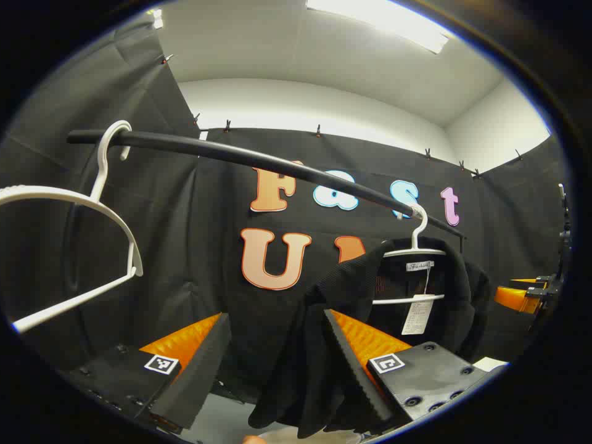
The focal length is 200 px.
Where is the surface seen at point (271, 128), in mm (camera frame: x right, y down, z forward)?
(-166, -777, 1288)

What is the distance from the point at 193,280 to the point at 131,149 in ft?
2.399

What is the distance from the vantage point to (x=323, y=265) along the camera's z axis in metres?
0.880

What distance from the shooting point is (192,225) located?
2.994 ft

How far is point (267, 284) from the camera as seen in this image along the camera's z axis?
85.6cm

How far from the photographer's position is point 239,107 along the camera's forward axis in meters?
1.630

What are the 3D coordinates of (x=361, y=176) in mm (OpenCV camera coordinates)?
(396, -311, 1116)

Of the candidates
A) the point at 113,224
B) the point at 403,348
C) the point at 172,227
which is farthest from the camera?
the point at 172,227

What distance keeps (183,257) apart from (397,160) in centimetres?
140.1

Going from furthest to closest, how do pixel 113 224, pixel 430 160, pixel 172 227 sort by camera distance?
pixel 430 160 > pixel 172 227 > pixel 113 224

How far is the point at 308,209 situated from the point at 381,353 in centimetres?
91.2

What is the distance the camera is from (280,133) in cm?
125.1

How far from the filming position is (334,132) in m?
1.327

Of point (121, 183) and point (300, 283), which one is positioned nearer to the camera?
point (121, 183)

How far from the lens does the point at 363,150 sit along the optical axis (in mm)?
1195

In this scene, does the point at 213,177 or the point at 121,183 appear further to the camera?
the point at 213,177

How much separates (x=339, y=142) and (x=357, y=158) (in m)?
0.204

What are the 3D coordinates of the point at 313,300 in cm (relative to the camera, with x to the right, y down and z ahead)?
(3.2, 14.7, 30.4)

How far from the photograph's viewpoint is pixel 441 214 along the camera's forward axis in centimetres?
86.6

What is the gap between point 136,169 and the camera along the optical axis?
516 mm

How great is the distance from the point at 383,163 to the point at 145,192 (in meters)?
1.287

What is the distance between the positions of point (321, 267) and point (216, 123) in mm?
1404

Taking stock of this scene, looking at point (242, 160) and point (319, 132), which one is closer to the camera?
point (242, 160)
